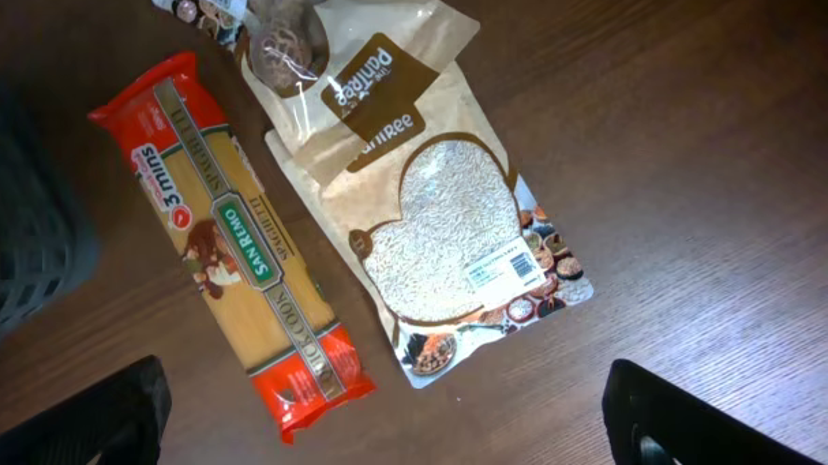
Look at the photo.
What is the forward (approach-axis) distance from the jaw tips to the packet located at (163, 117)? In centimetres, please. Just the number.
27.1

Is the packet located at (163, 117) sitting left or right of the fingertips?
left

